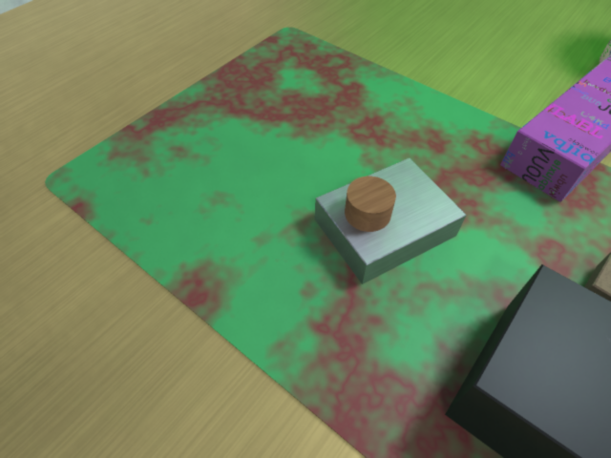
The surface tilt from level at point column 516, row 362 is 0°.
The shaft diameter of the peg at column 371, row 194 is 1.0 in.
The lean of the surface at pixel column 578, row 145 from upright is 90°.
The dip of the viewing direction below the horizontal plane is 53°.
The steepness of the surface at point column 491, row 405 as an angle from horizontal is 90°.
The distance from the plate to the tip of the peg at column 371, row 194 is 0.6 in.
